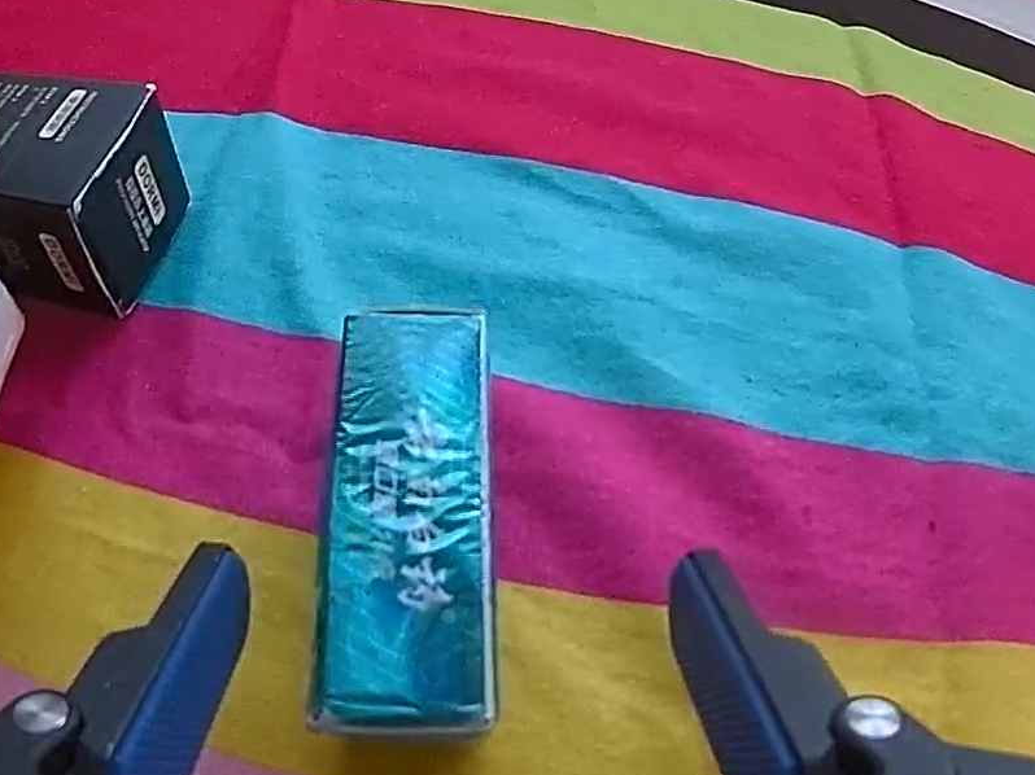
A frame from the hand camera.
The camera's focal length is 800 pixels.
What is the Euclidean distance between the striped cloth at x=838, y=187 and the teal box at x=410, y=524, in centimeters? They're about 15.9 centimeters apart.
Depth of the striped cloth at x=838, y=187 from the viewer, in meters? Maybe 0.203 meters.
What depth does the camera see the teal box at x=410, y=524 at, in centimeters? It's 11.6 centimeters away.
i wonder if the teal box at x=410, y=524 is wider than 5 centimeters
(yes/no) no
